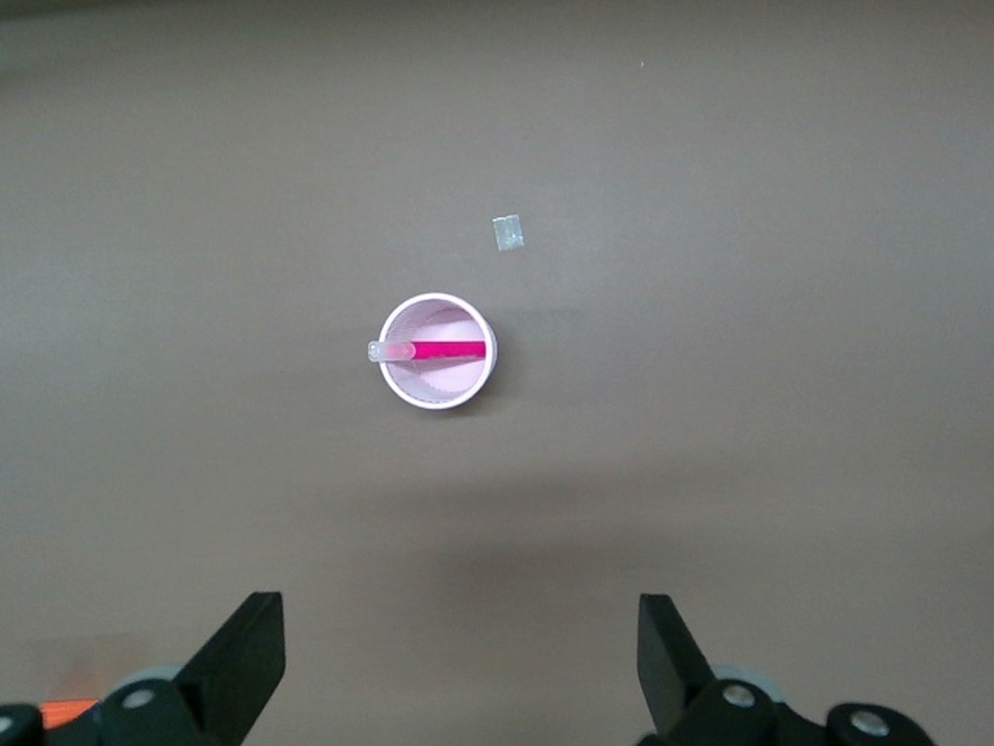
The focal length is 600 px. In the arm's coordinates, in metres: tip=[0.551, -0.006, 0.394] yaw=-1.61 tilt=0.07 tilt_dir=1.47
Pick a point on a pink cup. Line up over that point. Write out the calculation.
Pink cup: pixel (443, 397)
Where the gripper would land: (521, 410)
Offset right in the picture ≈ -0.063 m
Offset up in the picture ≈ 0.020 m
Picture right, in the arm's axes = (cos(yaw), sin(yaw)) = (cos(-1.61), sin(-1.61)) = (-0.039, -0.999)
Picture up, in the arm's axes = (-sin(yaw), cos(yaw)) = (0.999, -0.039)
Move = offset right × picture right + offset up × picture up = -0.063 × (-0.039, -0.999) + 0.020 × (0.999, -0.039) = (0.022, 0.062) m
Target = tip + move = (0.551, -0.006) + (0.022, 0.062) = (0.573, 0.056) m
Distance to move = √(0.022² + 0.062²) = 0.066 m
Already lined up (within 0.02 m)? 0.066 ≥ 0.02, so no
